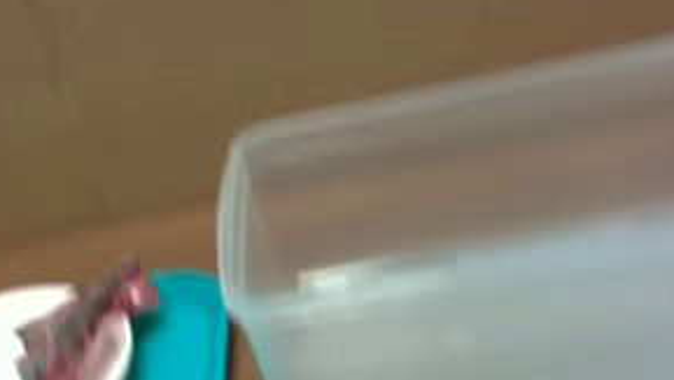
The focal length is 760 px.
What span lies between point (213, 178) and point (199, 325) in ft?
0.642

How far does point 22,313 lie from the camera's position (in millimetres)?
463

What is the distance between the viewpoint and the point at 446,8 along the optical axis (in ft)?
1.934

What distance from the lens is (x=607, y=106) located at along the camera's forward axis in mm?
438

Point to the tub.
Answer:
(584, 236)

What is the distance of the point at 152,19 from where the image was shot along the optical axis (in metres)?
0.565

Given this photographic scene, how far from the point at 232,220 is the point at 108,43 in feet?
0.992

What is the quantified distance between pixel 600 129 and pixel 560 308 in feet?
0.620

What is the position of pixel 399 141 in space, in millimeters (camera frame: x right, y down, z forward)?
(33, -26, 434)

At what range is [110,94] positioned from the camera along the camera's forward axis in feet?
1.919

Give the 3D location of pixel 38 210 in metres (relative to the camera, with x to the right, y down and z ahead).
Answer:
(-0.254, 0.017, 0.618)

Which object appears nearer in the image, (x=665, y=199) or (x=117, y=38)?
(x=665, y=199)

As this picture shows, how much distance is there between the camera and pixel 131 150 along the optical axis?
60.6 cm

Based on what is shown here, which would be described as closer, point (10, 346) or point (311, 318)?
point (311, 318)

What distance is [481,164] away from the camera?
44.7cm

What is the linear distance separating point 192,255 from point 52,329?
0.589 feet

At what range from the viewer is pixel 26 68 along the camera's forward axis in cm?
56.8
